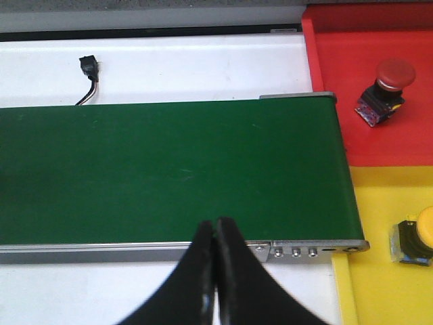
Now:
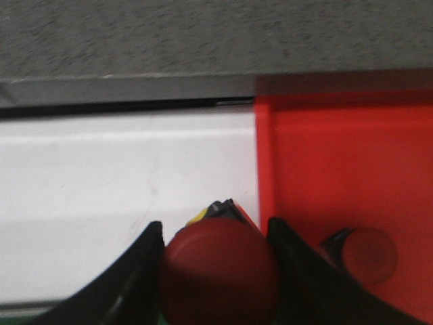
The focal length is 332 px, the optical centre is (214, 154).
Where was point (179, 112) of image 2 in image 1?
[244, 34]
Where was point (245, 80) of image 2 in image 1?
out of view
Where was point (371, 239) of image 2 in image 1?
[394, 63]
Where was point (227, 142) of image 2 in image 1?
[281, 51]
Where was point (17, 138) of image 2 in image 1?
[127, 48]
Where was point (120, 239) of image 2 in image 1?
hidden
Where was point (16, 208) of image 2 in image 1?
[126, 87]
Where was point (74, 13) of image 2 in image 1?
out of view
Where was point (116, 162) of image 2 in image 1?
[199, 62]
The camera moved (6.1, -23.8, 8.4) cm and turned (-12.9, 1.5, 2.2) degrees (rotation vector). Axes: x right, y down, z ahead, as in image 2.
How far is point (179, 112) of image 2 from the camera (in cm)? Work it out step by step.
In image 1: (244, 34)
Lens distortion: small
With the camera's turn undone = (244, 34) rotated by (12.9, -1.5, -2.2) degrees = (232, -60)
Disparity in y = -60 - 112 = -172 px
Pixels from centre = -60 - 154 = -214 px
Depth = (focal length * move down - pixels from centre * move ahead) / disparity = (332 * (-23.8) - (-214) * 8.4) / (-172) = (-7901.6 - (-1797.6)) / (-172) = -6104 / (-172) = 35.5 cm
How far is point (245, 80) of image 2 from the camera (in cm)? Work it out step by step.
In image 1: out of view, so can't triangulate
Depth: about 27.3 cm
